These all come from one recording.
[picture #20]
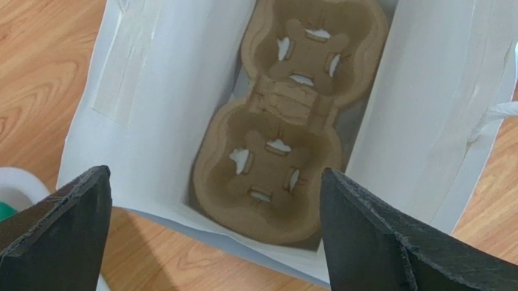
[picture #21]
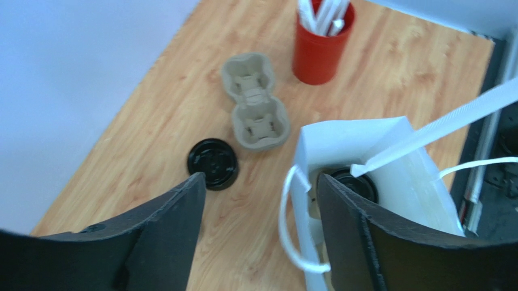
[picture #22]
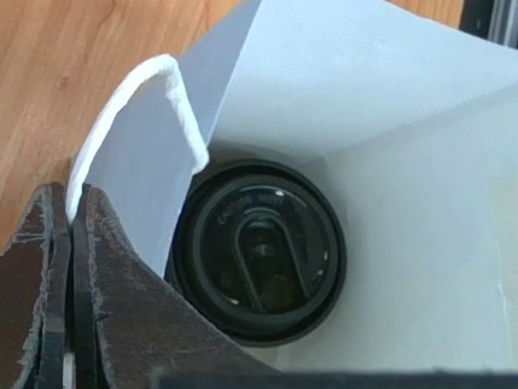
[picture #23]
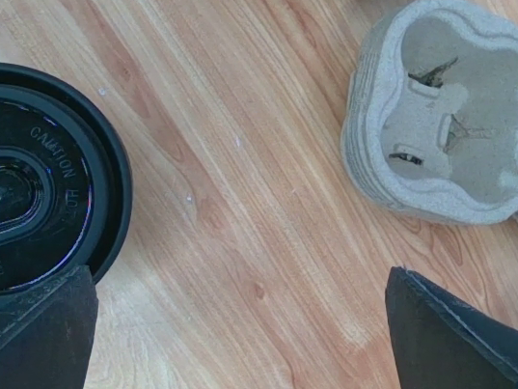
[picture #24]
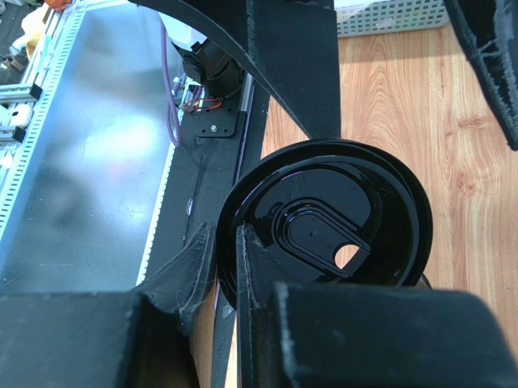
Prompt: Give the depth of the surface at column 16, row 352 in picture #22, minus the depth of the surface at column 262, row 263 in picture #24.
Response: -2.6 cm

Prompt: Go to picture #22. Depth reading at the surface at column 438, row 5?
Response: roughly 61.5 cm

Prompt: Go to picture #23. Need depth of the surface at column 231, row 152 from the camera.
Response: roughly 33.3 cm

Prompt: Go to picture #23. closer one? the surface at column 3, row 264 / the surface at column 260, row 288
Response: the surface at column 3, row 264

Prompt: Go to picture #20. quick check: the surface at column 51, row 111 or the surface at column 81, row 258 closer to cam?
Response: the surface at column 81, row 258

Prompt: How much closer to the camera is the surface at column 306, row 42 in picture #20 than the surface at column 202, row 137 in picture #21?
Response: 12.9 cm

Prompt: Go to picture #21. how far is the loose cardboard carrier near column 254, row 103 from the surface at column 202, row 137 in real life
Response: roughly 14.0 cm

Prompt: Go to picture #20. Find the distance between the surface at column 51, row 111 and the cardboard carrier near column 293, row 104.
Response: roughly 22.5 cm

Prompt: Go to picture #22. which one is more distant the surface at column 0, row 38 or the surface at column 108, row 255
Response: the surface at column 0, row 38

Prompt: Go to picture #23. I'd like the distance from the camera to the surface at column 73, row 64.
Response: roughly 30.4 cm

